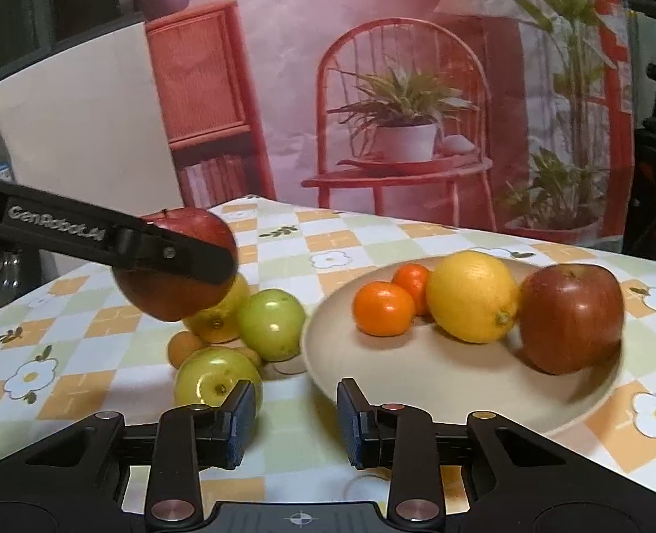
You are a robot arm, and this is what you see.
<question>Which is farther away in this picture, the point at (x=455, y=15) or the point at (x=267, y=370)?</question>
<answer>The point at (x=455, y=15).</answer>
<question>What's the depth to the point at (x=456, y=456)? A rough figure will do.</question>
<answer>0.09 m.</answer>
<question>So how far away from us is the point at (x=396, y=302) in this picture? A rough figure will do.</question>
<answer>0.26 m.</answer>
